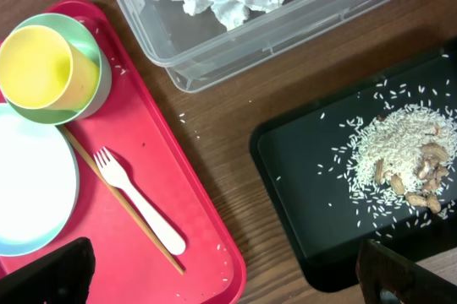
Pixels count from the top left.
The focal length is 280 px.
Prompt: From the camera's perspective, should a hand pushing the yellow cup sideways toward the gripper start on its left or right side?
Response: left

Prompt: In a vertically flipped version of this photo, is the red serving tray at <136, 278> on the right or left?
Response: left

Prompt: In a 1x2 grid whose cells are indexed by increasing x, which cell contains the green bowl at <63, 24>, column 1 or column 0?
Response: column 0

